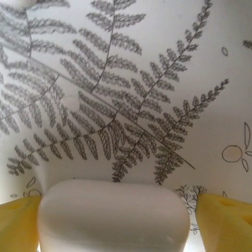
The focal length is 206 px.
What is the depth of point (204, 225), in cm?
8.6
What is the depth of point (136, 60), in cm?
7.1
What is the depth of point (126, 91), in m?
0.07
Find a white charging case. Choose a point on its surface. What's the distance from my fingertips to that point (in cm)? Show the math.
Where the fingertips would meet: at (120, 204), depth: about 9.3 cm
White charging case: at (113, 215), depth: about 7.4 cm
Forward = object depth - fingertip depth = 7.4 - 9.3 = -1.9 cm
Right of the fingertips: about -0.3 cm
Down from the fingertips: about -0.3 cm
Straight-line distance = sqrt(forward^2 + right^2 + down^2) = sqrt((-1.9)^2 + (-0.3)^2 + (-0.3)^2) = 1.9 cm
